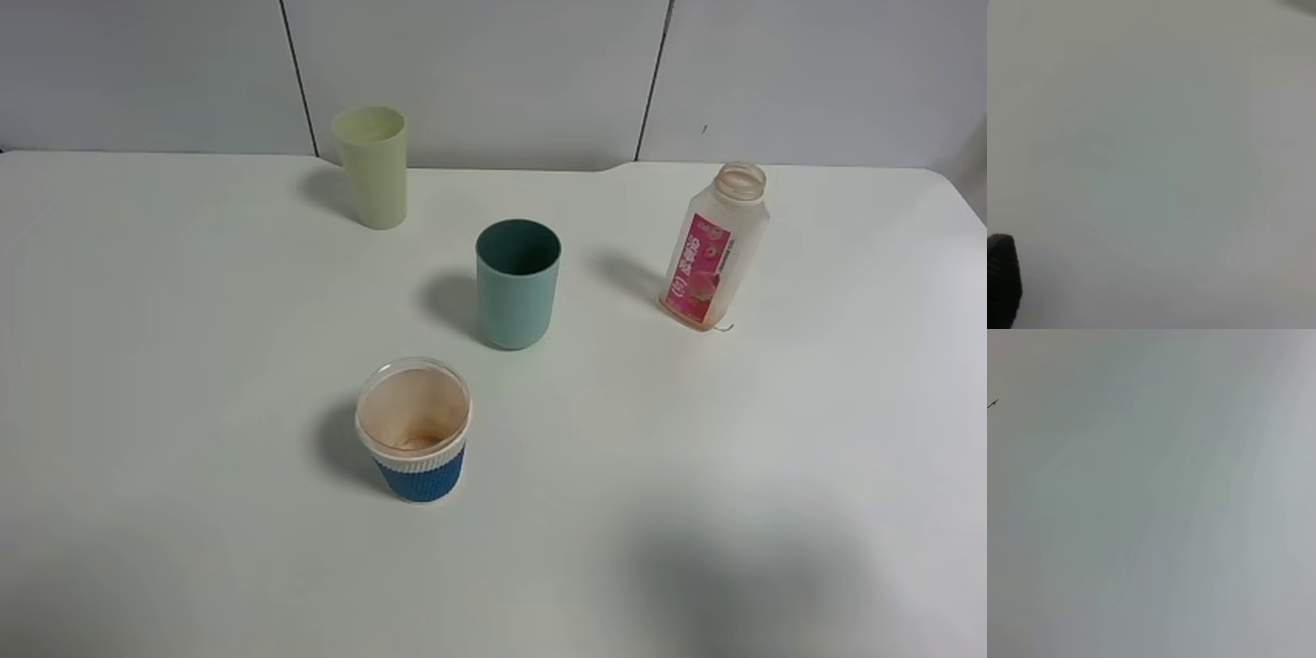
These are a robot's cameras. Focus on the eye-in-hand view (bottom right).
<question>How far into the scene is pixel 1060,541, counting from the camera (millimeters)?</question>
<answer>Approximately 399 millimeters</answer>
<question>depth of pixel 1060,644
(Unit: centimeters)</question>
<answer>Approximately 36.3 centimeters</answer>
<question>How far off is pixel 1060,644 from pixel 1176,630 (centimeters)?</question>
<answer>Approximately 6.6 centimeters</answer>
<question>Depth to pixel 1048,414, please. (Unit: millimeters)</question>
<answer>Approximately 455 millimeters</answer>
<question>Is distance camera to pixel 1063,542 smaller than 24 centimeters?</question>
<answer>No</answer>
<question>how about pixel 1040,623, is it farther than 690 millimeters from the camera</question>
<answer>No</answer>
